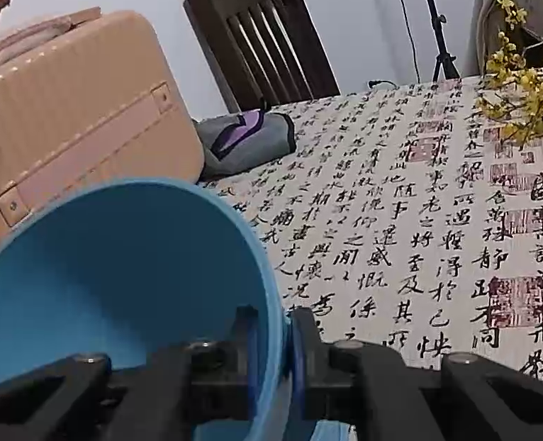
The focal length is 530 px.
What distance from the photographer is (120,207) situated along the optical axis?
20.0 cm

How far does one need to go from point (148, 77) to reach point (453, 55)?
5.037 feet

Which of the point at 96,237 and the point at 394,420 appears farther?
the point at 96,237

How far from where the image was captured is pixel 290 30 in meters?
1.24

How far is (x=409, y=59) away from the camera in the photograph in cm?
196.0

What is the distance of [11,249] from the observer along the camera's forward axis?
20.1cm

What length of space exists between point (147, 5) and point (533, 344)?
83.3 centimetres

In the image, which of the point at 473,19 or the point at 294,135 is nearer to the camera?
the point at 294,135

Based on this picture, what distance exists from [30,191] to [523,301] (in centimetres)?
43.4

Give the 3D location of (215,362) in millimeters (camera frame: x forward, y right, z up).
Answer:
(103, -11, -29)

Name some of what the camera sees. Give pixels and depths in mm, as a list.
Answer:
- case (52, 123): 488 mm

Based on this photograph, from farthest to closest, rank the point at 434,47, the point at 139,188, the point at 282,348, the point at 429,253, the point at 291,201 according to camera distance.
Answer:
the point at 434,47 > the point at 291,201 > the point at 429,253 > the point at 139,188 > the point at 282,348

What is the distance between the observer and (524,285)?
13.53 inches

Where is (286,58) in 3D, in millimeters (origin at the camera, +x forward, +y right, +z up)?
(1204, 34, 381)

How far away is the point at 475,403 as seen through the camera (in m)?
0.07

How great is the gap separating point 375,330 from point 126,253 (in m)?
0.21

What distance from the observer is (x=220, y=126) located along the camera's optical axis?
0.73m

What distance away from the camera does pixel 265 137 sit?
0.73 meters
